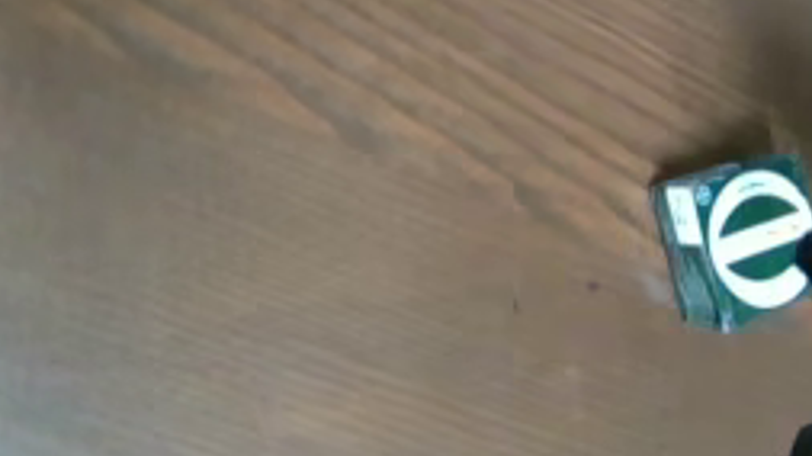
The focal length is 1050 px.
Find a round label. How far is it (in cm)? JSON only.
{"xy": [759, 216], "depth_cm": 43.5}
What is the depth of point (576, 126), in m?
0.44
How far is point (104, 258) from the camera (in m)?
0.37
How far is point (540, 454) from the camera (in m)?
0.42
